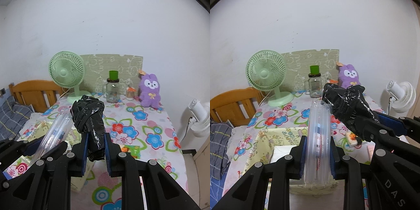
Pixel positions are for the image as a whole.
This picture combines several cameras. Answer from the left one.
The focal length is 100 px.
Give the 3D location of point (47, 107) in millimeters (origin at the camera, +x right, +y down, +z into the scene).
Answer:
(-595, 20, 908)

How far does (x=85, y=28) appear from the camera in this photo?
0.521m

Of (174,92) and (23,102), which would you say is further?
(23,102)

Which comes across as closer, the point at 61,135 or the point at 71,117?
the point at 61,135

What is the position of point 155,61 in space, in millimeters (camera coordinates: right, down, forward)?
(340, -291, 555)

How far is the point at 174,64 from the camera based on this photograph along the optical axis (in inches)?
20.63

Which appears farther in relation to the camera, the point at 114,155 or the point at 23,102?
the point at 23,102

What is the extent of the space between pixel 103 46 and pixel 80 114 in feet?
1.975

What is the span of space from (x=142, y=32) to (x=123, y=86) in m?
0.412

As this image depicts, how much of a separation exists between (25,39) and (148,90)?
116.1 centimetres

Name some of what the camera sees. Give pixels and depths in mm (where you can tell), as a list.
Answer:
- clear pack (59, 127)
- checked pillow (9, 116)
- white fan (201, 118)
- purple plush rabbit (150, 90): 540 mm
- green desk fan (67, 73): 466 mm
- green lid (113, 75): 536 mm

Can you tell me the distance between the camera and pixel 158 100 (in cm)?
54.1

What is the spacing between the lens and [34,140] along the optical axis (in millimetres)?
109

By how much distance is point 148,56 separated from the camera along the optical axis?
552mm

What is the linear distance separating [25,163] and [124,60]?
2.459 ft

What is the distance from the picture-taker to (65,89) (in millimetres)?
752

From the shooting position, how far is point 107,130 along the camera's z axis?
15.84 inches

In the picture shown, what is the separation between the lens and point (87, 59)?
2.093 ft
